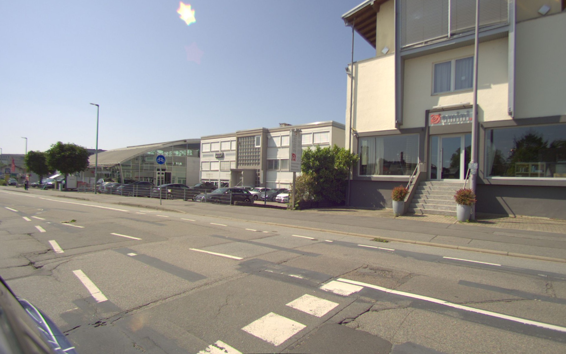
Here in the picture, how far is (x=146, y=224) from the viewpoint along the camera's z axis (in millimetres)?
10477

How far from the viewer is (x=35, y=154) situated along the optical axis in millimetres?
49295

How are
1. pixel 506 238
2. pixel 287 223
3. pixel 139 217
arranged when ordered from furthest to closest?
pixel 139 217 → pixel 287 223 → pixel 506 238

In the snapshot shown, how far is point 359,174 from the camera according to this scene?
688 inches

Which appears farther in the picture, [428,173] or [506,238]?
[428,173]

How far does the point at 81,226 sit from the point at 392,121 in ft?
49.2

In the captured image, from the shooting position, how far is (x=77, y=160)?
40978mm

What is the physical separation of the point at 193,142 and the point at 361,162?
46204mm

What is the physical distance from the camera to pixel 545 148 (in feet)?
57.2

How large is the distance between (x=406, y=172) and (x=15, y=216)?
64.8 ft

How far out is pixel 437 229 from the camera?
952 cm

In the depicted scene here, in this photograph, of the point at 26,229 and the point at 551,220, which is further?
the point at 551,220

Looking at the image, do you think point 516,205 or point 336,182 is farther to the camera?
point 336,182

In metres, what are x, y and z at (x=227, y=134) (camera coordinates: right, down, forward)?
(-7.92, -6.14, 45.47)

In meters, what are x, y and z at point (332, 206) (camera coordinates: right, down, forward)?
(3.30, 1.79, 17.90)

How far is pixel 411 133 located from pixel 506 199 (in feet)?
16.8

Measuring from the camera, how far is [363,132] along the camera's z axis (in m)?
17.3

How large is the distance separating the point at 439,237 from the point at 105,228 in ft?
33.1

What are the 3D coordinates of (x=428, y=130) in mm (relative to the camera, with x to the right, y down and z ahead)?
(7615, -2254, 14954)

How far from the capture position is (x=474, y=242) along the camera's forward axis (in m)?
8.04

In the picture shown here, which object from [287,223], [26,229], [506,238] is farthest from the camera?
[287,223]

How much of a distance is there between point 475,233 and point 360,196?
8.51 meters

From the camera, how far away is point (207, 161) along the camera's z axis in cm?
4870
